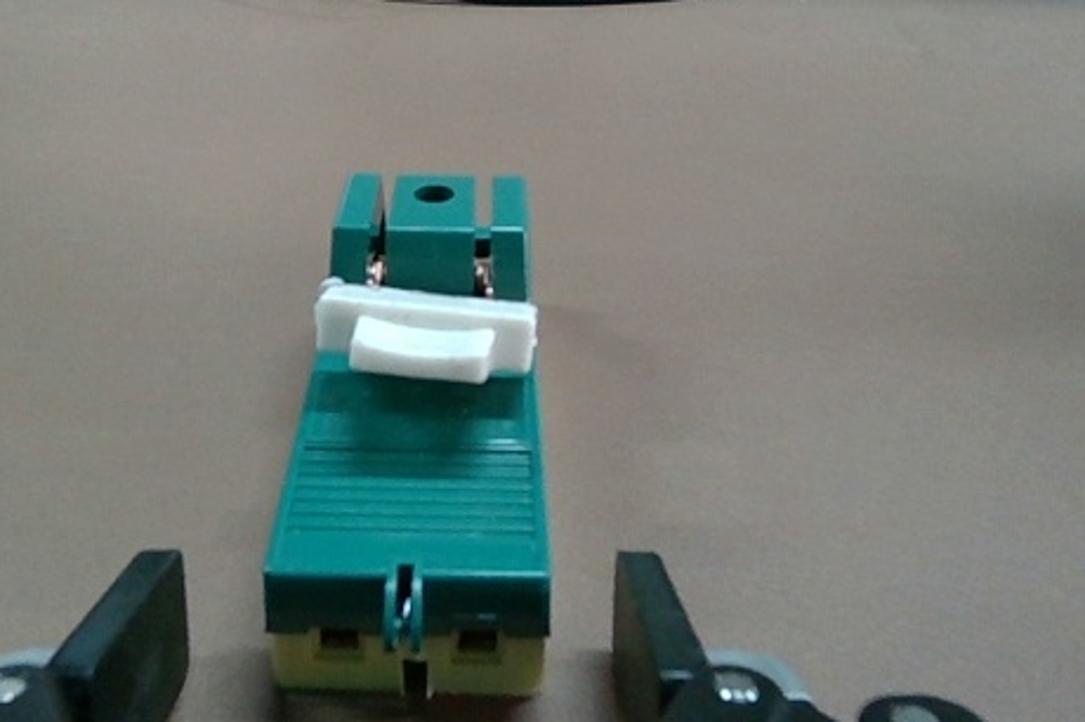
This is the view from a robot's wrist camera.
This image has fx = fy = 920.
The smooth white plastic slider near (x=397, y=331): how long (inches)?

1.5

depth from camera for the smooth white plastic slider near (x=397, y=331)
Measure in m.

0.154

